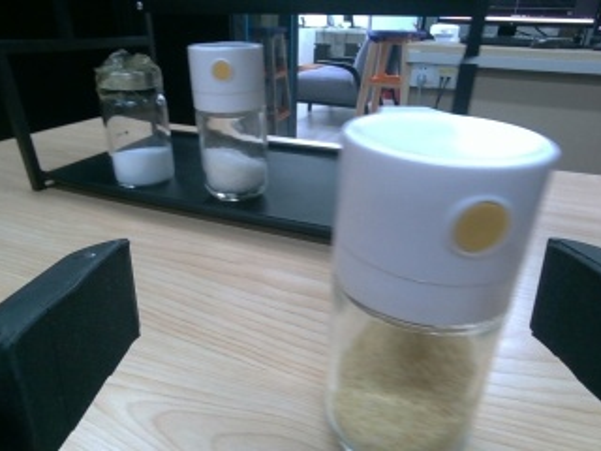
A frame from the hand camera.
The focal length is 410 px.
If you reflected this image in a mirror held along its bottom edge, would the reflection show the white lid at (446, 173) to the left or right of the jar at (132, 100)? right
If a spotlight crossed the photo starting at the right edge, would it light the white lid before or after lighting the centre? before
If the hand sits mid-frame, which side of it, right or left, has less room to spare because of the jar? left
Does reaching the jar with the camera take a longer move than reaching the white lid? yes
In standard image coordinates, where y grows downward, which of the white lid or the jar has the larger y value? the white lid
